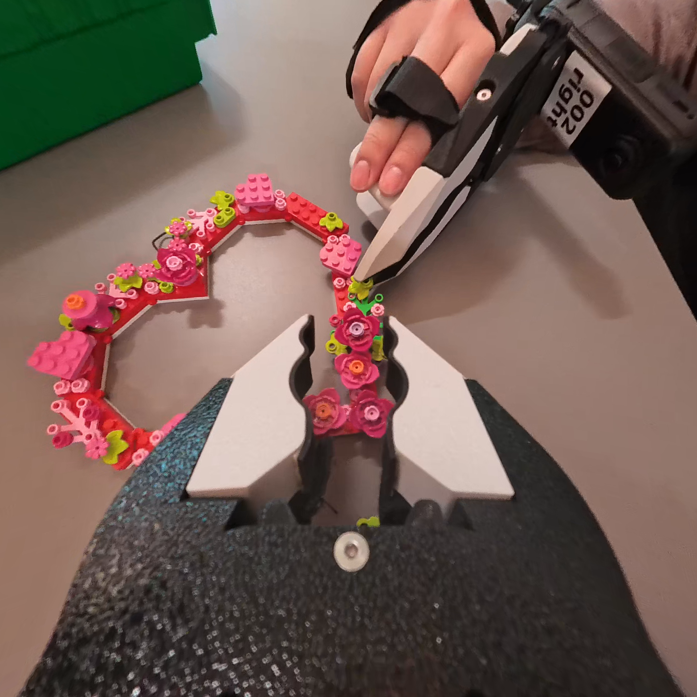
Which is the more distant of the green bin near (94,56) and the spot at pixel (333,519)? The farther one is the green bin near (94,56).
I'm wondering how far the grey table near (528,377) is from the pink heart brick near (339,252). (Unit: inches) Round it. That's roughly 6 inches.
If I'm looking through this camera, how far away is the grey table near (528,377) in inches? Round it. It's about 7 inches away.
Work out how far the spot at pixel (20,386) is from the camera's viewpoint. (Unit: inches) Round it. It's 6 inches away.
